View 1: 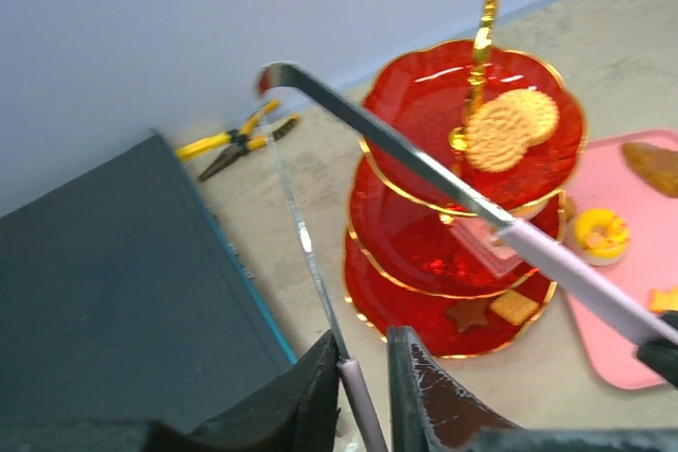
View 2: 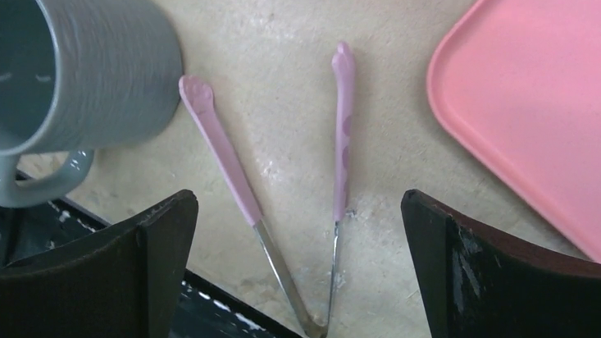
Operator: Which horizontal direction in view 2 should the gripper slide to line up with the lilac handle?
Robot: left
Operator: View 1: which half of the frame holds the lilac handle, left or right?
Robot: right
